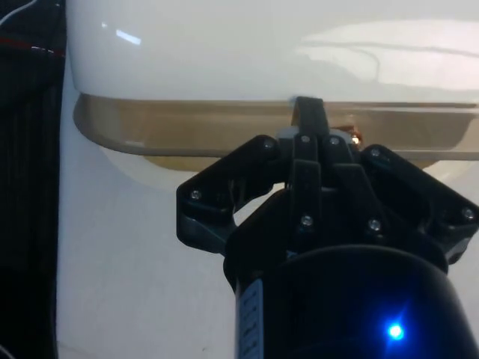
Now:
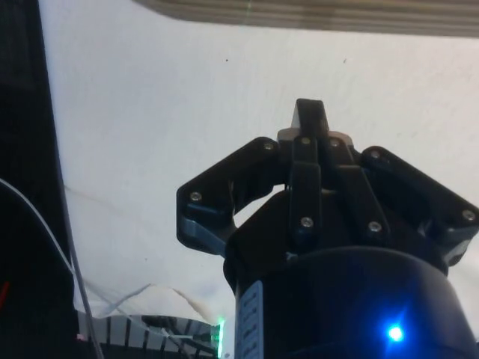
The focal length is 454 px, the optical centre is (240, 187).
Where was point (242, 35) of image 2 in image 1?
hidden
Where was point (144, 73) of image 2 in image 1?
[137, 239]
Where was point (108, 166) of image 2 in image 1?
[100, 321]
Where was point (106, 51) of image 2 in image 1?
[109, 224]
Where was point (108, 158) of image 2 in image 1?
[100, 313]
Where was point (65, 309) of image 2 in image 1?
out of view
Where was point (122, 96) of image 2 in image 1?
[118, 258]
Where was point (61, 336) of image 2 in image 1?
out of view
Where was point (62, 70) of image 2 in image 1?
[73, 240]
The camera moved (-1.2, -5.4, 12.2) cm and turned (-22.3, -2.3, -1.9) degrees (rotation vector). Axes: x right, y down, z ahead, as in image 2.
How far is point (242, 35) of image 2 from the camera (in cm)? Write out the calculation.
In image 1: hidden, so can't triangulate
Depth by eye: about 43.7 cm
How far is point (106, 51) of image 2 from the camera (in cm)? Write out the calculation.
In image 1: (109, 224)
Lens distortion: small
Without the rotation = (109, 224) rotated by (22.3, 2.3, 1.9) degrees = (125, 39)
Shift in x = 125 - 106 = 19 px
Pixels from centre = 125 - 240 = -115 px
Depth = (focal length * move right - pixels from centre * move ahead) / shift = (454 * (-1.2) - (-115) * 12.2) / 19 = (-544.8 - (-1403)) / 19 = 858.2 / 19 = 45.2 cm
